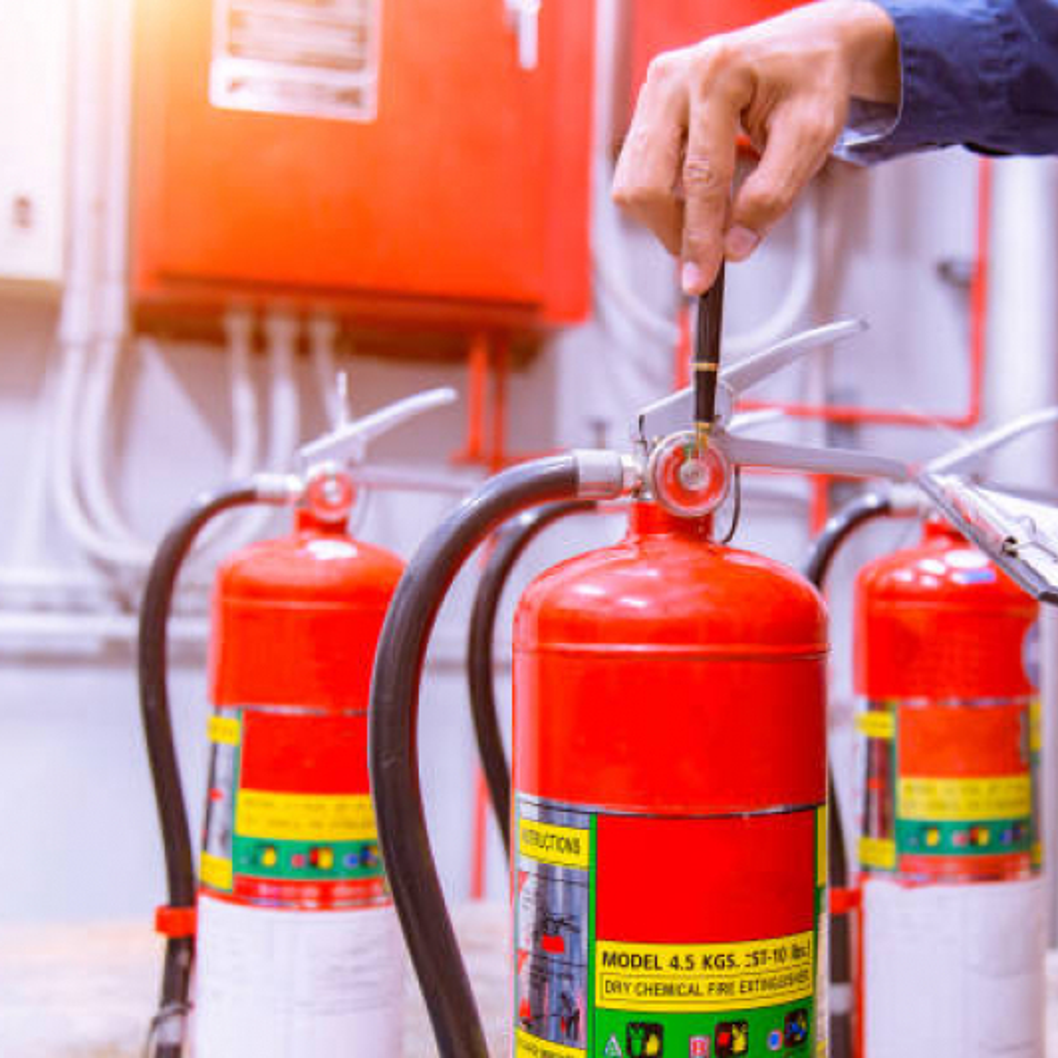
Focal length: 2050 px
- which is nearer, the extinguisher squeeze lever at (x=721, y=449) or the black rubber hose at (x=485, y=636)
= extinguisher squeeze lever
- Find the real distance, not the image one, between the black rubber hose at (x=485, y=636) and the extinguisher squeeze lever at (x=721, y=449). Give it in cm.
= 30
